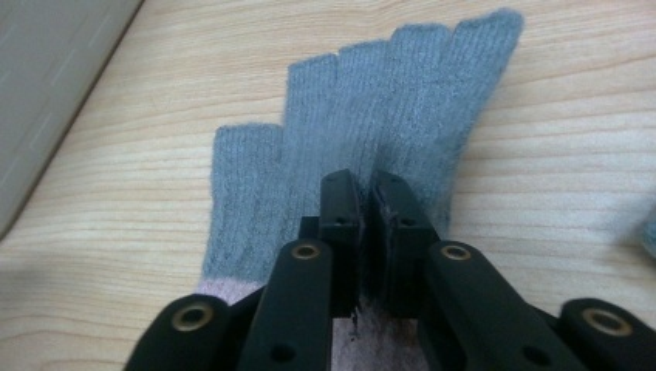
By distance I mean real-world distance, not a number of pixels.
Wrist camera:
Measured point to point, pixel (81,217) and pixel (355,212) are 6 in apart.
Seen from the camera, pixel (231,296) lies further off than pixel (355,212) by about 1 in.
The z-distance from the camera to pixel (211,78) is 7 in.
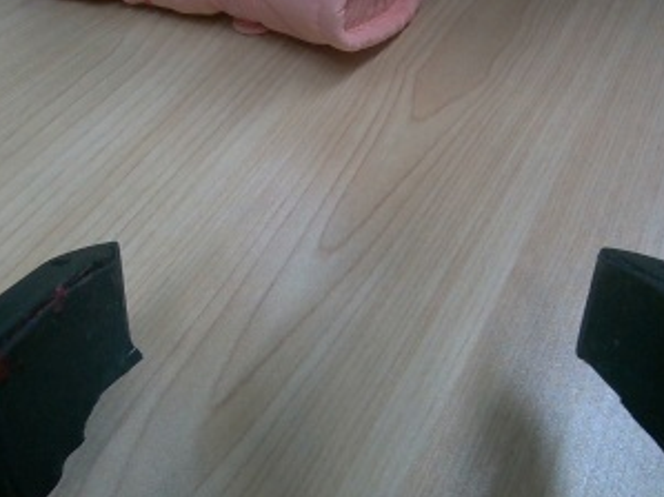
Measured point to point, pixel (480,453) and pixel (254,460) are 2 in apart.
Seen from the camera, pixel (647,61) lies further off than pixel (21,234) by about 1 in.
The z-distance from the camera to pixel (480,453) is 4 in.
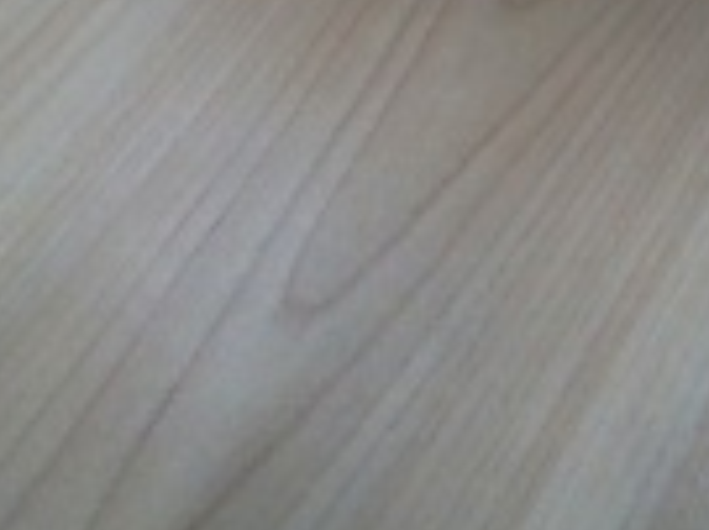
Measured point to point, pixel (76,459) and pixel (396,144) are 2 in apart.
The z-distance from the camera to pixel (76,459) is 5 in.
